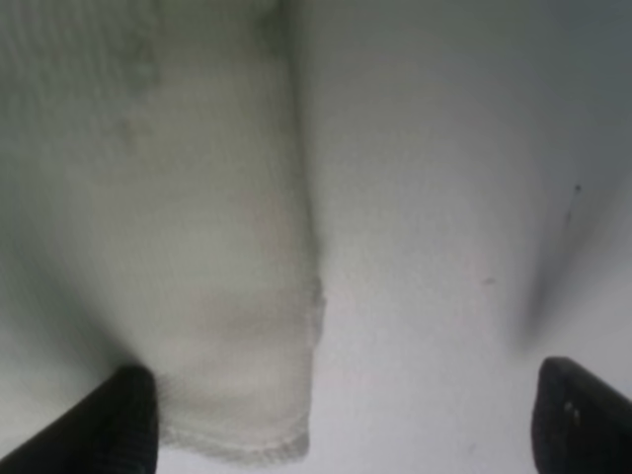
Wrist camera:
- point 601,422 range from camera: 0.087 m.
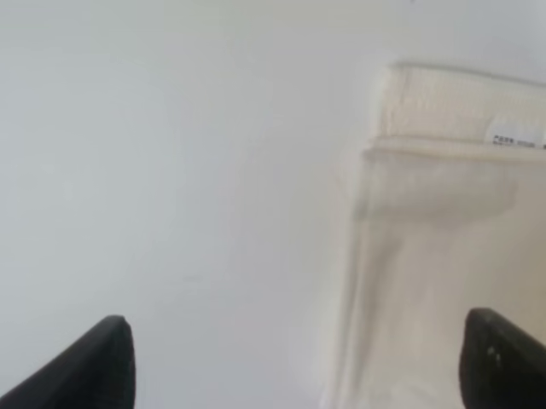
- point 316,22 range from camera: 0.191 m.
